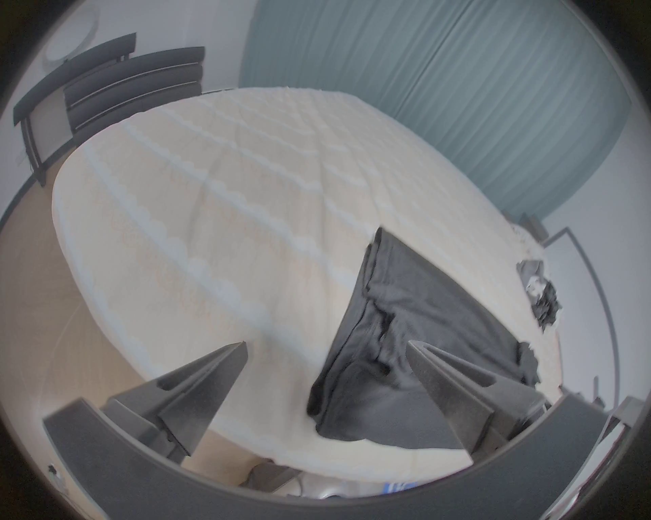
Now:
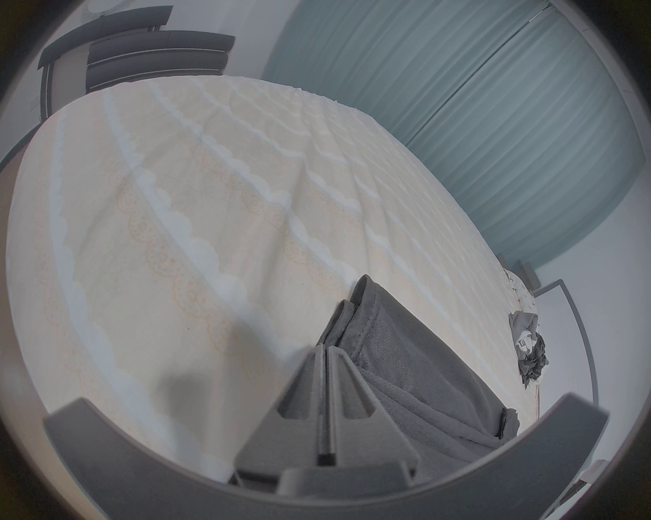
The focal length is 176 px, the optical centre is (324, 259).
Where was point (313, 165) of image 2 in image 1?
[326, 158]
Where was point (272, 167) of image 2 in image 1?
[299, 165]
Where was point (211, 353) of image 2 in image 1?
[303, 278]
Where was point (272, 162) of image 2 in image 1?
[297, 161]
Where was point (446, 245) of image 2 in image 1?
[443, 204]
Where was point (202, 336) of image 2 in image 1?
[296, 270]
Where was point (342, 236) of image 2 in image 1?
[359, 205]
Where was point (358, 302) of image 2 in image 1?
[379, 240]
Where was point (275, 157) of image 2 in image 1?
[298, 157]
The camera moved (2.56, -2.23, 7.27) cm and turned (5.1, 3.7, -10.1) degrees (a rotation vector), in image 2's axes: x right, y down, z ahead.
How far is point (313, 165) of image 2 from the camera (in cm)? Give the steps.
Same point in image 1: (326, 158)
Lens distortion: too large to triangulate
Depth by eye ≈ 20.4 cm
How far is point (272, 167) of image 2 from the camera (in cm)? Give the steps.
Same point in image 1: (299, 165)
Lens distortion: too large to triangulate
Depth by eye ≈ 16.4 cm
